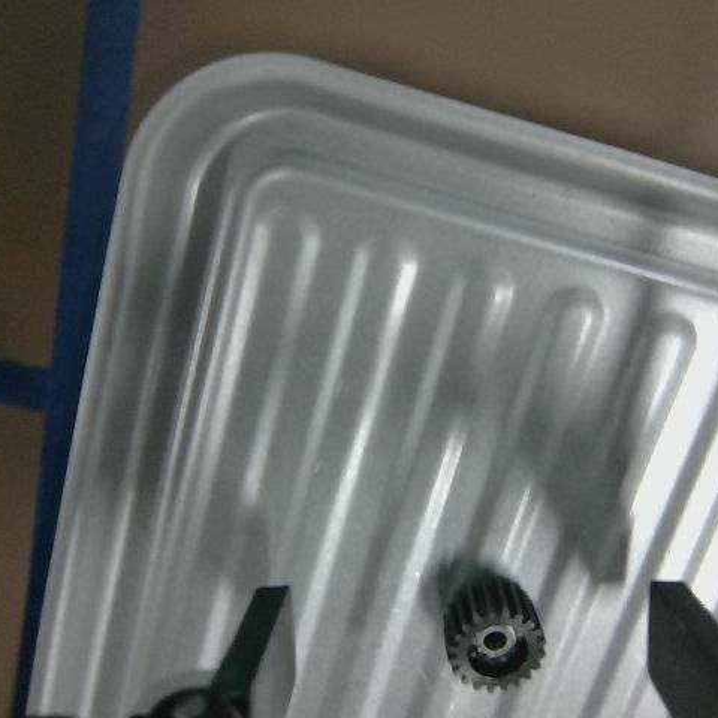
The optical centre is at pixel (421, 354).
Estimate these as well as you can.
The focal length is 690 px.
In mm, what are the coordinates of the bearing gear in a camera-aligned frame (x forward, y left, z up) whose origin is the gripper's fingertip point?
[-14, -4, 4]
